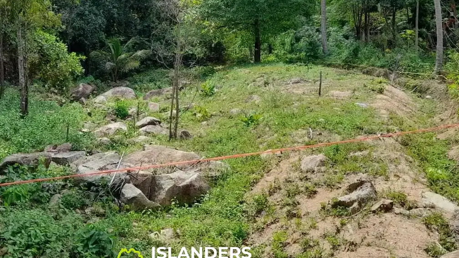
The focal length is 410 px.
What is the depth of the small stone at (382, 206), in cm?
466.4
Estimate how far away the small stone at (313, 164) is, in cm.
624.2
